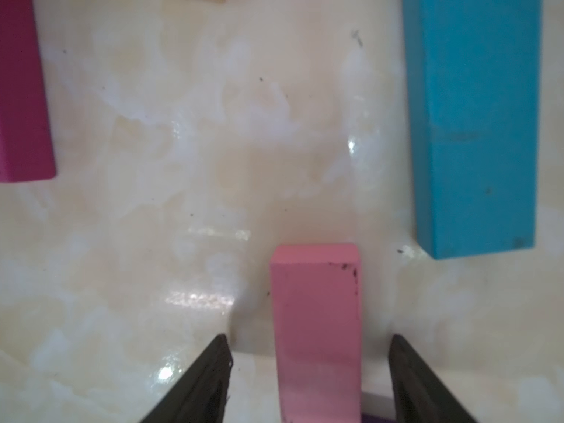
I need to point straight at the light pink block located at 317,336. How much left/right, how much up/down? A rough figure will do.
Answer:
0 cm right; 2 cm up
